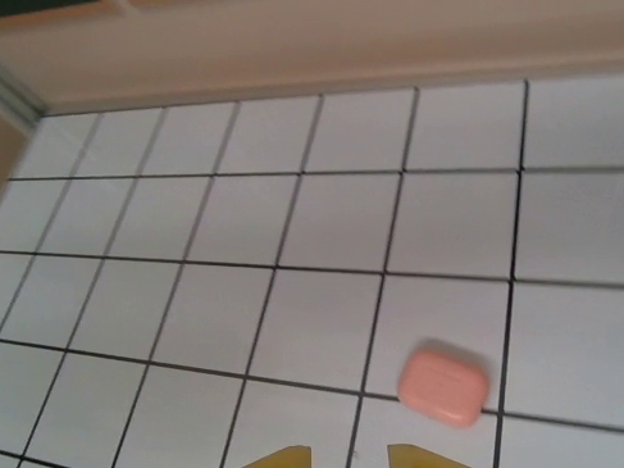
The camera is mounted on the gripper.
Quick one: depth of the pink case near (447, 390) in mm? 340 millimeters from the camera.
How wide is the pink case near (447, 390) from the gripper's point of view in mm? The pink case near (447, 390): about 56 millimeters.
